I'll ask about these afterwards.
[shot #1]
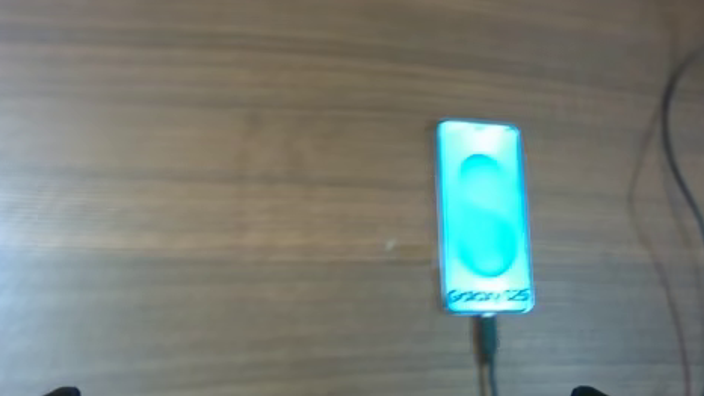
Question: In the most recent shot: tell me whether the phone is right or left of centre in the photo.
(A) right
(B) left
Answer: (A) right

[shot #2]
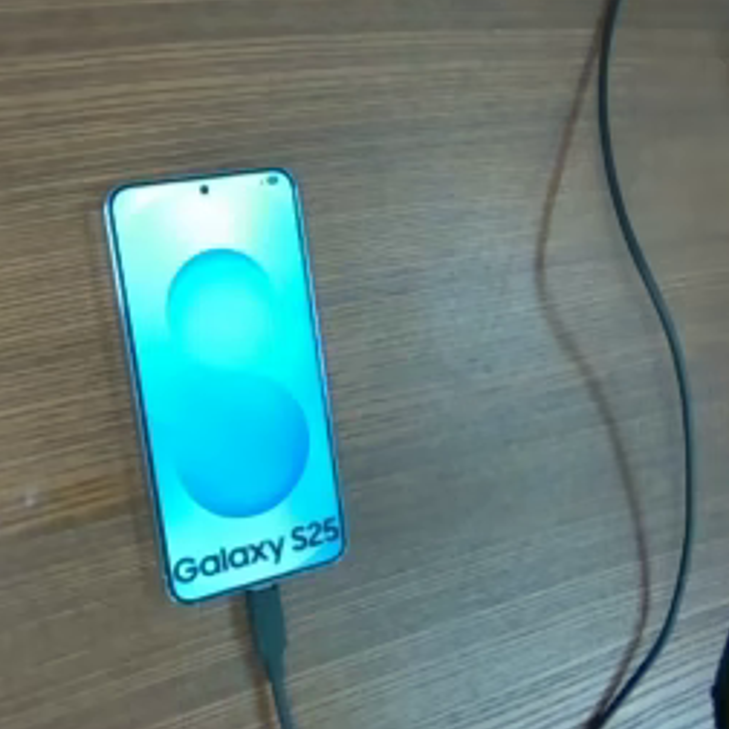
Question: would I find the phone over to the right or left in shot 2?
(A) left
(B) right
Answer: (A) left

